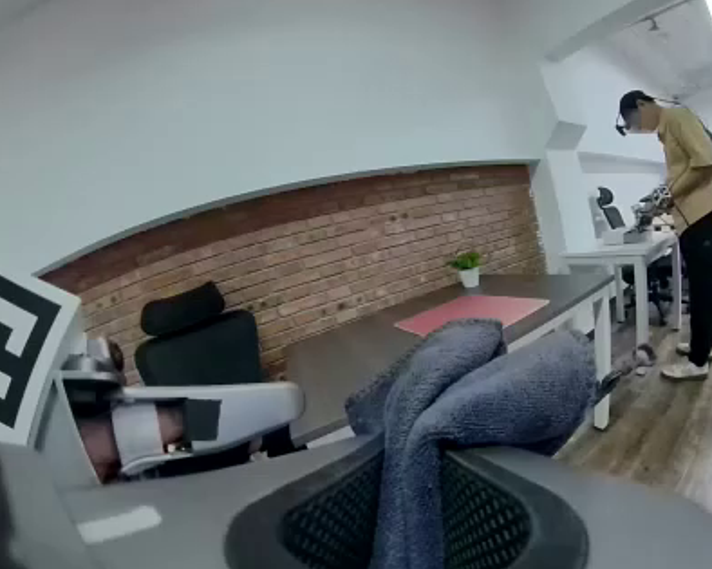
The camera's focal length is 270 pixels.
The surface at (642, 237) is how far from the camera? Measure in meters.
About 1.071 meters from the camera.
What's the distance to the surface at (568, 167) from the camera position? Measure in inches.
59.7 inches from the camera.
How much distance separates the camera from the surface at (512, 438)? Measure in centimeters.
Depth: 7.5 centimeters.
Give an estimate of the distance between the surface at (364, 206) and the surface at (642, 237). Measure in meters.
roughly 1.668 meters
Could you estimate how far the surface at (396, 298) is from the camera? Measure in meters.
Depth: 1.414 meters.
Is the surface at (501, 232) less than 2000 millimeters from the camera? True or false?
True.
